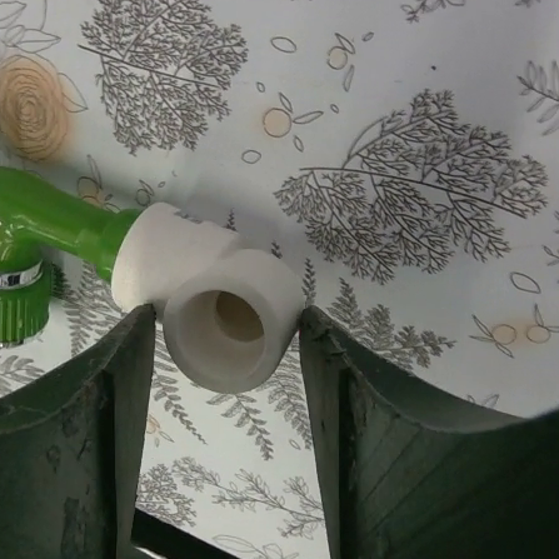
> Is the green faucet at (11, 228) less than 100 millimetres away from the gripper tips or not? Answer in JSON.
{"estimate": true}
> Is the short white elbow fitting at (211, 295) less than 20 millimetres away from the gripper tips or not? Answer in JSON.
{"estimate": true}
